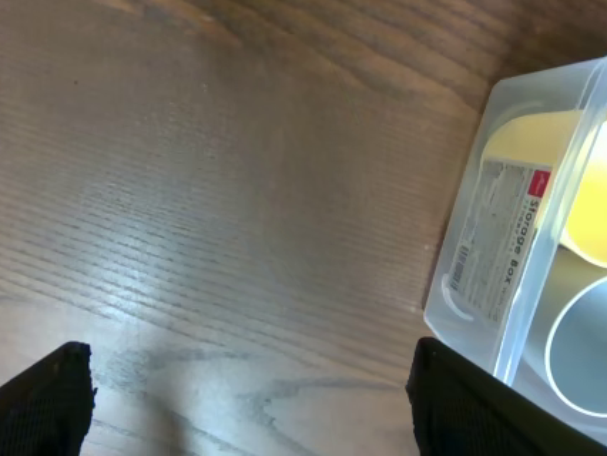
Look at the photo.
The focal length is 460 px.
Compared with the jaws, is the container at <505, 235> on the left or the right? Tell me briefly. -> right
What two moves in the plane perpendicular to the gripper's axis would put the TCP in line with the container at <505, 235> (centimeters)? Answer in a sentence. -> The gripper should go 12.9 cm right and 4.3 cm down.
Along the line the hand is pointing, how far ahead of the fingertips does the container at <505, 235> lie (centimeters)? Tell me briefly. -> 12.4 cm ahead.
